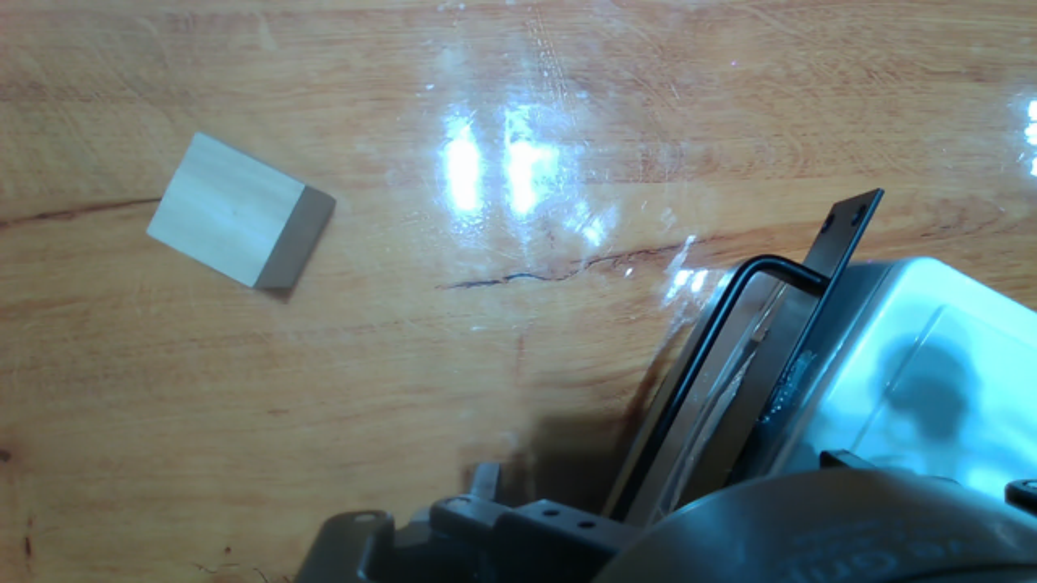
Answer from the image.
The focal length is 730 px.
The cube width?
0.079 m
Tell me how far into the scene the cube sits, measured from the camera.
0.367 m
